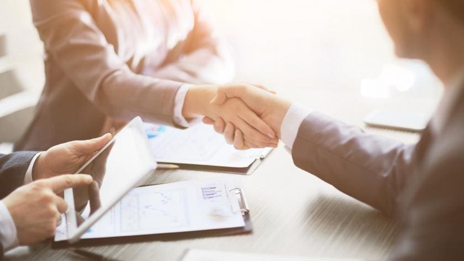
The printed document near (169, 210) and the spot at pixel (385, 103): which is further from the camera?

The spot at pixel (385, 103)

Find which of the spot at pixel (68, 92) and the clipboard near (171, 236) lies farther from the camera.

The spot at pixel (68, 92)

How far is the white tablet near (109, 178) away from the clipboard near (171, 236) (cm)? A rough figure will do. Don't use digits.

Thirteen centimetres

